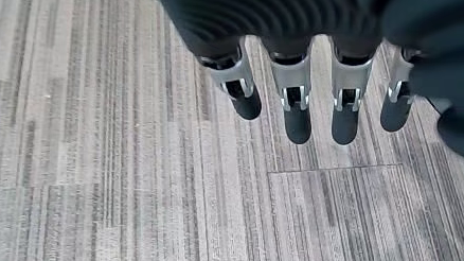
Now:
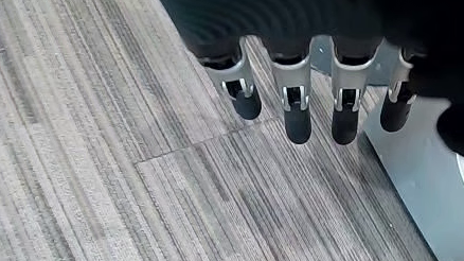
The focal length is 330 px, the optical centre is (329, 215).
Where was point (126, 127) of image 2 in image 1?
[271, 141]
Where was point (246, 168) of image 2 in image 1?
[358, 202]
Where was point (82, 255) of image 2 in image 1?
[204, 235]
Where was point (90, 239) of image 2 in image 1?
[215, 224]
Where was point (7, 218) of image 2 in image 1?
[162, 188]
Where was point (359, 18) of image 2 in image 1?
on the gripper
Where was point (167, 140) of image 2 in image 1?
[300, 160]
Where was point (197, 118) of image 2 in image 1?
[330, 148]
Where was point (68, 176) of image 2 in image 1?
[215, 168]
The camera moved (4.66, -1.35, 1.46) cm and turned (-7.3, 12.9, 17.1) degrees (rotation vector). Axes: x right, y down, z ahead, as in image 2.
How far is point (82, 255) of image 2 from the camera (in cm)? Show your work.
Same point in image 1: (204, 235)
Lens distortion: small
Corrected for the turn = (204, 235) rotated by (7.3, -12.9, -17.1) degrees = (119, 245)
Parallax in x = 119 - 82 = 37 px
Pixels from centre = 119 - 329 = -210 px
Depth = (focal length * move right - pixels from centre * move ahead) / parallax = (330 * 4.66 - (-210) * 1.46) / 37 = (1537.8 - (-306.6)) / 37 = 1844.4 / 37 = 49.8 cm
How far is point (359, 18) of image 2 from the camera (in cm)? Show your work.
Same point in image 1: it moves with the camera, so can't triangulate
Depth by eye ~ 6.8 cm
